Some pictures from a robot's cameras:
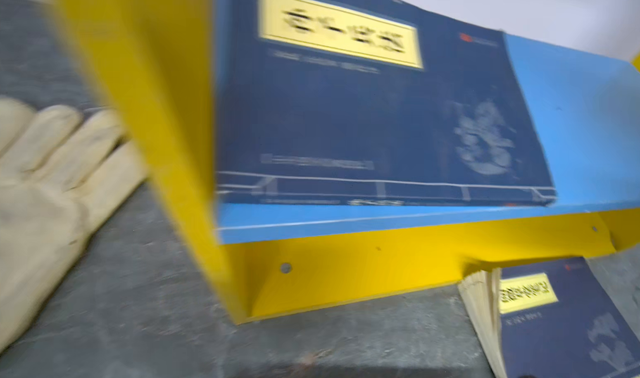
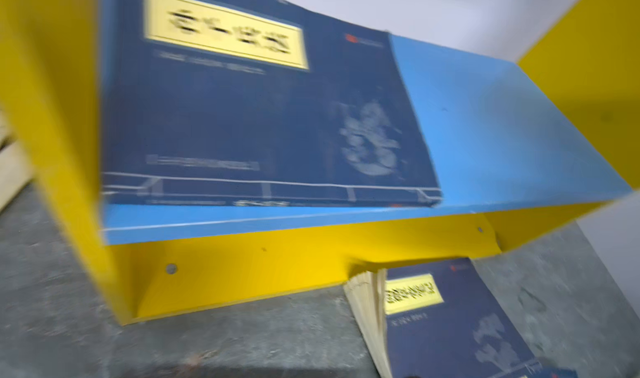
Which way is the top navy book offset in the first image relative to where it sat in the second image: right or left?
Right
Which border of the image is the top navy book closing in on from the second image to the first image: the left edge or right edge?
Right edge
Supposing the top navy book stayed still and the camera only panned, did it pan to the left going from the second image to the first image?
Yes
